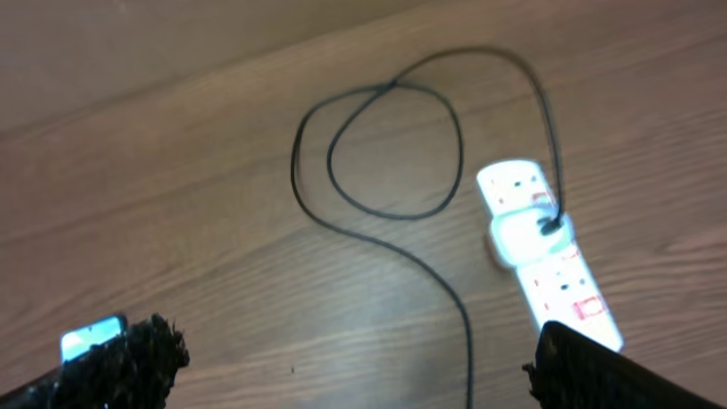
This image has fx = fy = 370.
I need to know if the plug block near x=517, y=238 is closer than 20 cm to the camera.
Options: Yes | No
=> No
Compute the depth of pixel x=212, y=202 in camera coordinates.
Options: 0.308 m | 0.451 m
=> 0.451 m
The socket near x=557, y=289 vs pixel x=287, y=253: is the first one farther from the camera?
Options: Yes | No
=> No
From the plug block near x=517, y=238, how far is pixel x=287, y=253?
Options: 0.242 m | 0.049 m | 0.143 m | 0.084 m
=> 0.242 m
